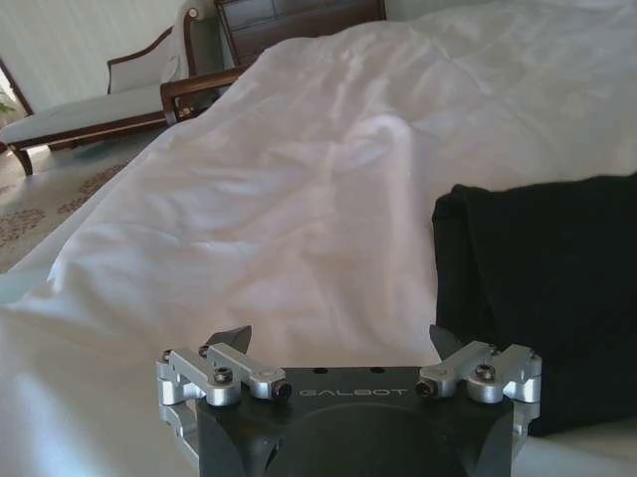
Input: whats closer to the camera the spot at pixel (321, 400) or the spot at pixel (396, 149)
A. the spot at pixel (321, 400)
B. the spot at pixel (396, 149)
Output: A
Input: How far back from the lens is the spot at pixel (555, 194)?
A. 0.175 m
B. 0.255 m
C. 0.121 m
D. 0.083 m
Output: B
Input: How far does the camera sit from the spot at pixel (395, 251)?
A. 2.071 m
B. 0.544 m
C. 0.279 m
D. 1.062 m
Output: C
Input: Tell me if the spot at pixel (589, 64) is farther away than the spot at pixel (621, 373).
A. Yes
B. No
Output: A
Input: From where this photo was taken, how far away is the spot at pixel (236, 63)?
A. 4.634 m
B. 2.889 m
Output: B
